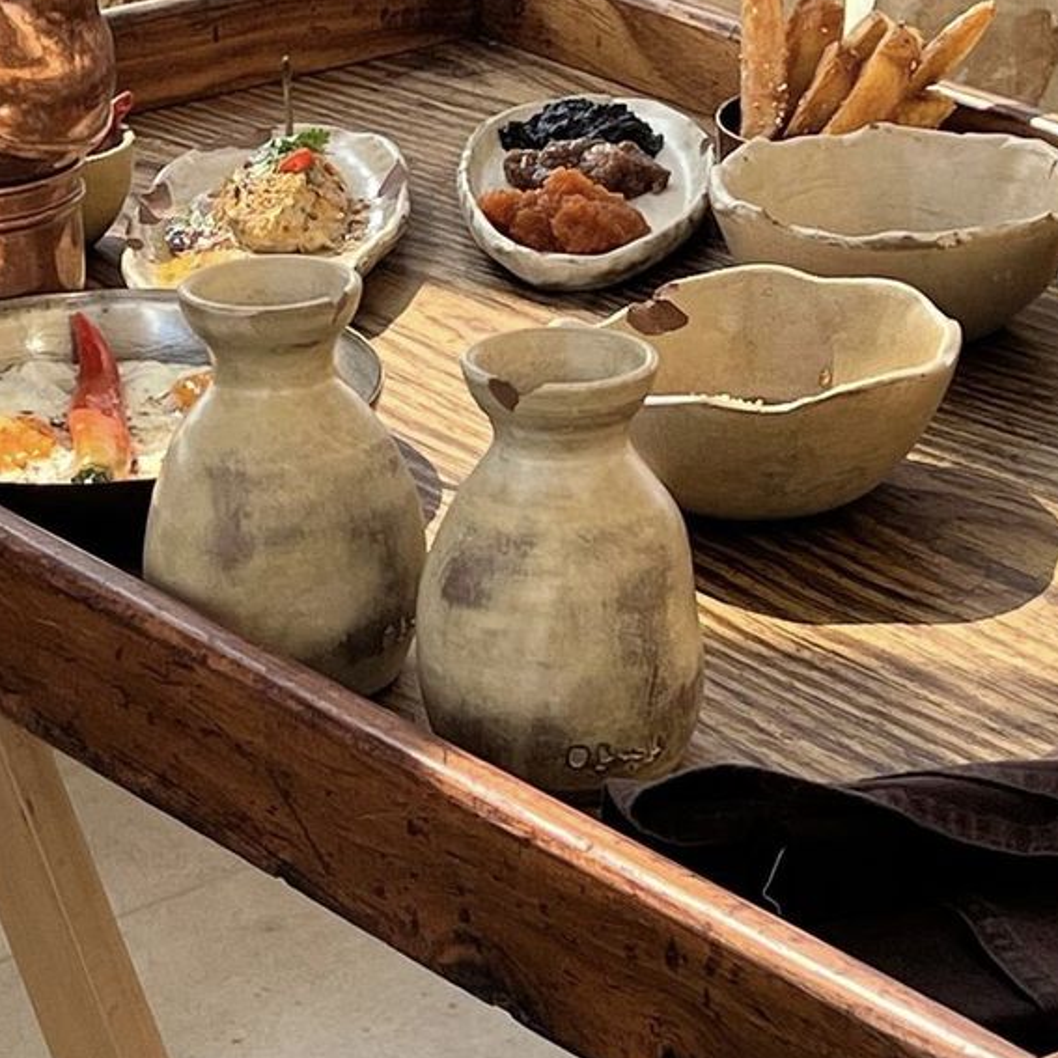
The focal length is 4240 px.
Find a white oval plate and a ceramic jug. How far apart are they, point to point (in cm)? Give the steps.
White oval plate: pixel (217, 163), depth: about 197.2 cm
Ceramic jug: pixel (560, 573), depth: about 144.2 cm
Gap across the image: about 23.9 cm
Depth gap = 197.2 - 144.2 = 53.0 cm
Distance = sqrt(gap across the image^2 + depth gap^2) = sqrt(23.9^2 + 53.0^2) = 58.1 cm
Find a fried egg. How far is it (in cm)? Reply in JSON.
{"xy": [36, 420], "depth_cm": 167.3}
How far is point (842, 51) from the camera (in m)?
1.885
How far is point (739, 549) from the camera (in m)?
1.623
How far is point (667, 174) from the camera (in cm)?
193.3
